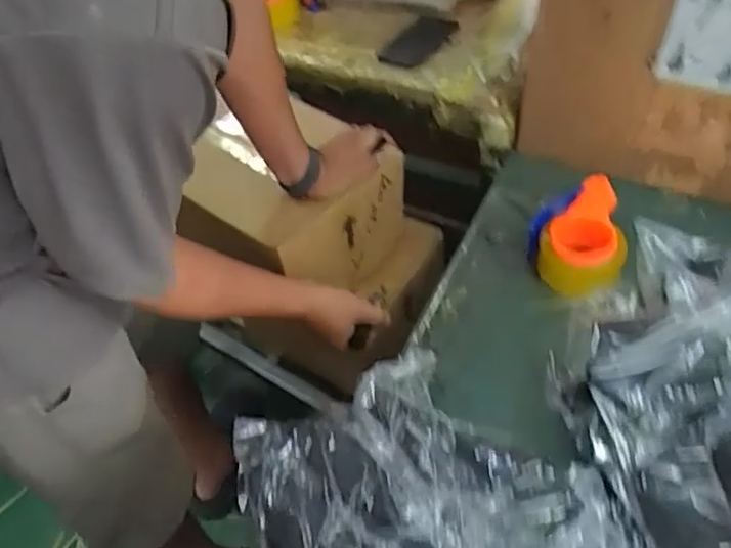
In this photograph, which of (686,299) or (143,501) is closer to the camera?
(686,299)

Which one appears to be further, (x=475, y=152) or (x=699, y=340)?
(x=475, y=152)

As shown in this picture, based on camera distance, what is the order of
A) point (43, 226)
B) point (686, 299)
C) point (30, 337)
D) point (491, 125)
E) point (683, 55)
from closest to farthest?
point (43, 226)
point (30, 337)
point (686, 299)
point (683, 55)
point (491, 125)

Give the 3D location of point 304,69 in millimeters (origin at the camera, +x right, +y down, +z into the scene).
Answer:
(-97, -328, 1027)

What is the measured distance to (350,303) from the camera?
794 millimetres

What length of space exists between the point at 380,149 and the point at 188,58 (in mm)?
534

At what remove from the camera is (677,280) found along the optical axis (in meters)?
0.702

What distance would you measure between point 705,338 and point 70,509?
2.318 feet

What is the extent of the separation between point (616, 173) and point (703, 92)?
177mm

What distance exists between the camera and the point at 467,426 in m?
0.642

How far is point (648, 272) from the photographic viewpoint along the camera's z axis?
31.00 inches

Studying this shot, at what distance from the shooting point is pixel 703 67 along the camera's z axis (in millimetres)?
775

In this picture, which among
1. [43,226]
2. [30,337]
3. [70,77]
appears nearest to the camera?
[70,77]

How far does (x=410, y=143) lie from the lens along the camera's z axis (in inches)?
41.71

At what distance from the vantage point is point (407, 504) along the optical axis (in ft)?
1.927

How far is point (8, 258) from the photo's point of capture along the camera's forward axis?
53.8 centimetres

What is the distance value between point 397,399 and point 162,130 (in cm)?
38.5

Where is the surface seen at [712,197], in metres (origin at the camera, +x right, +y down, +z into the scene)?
(0.474, -0.104, 0.880)

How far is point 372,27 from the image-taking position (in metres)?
1.116

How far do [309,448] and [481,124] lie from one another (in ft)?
1.867

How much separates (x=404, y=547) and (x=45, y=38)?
47.5cm

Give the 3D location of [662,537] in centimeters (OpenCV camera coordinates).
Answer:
(25.6, 22.7, 55.4)

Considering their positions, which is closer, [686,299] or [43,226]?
[43,226]
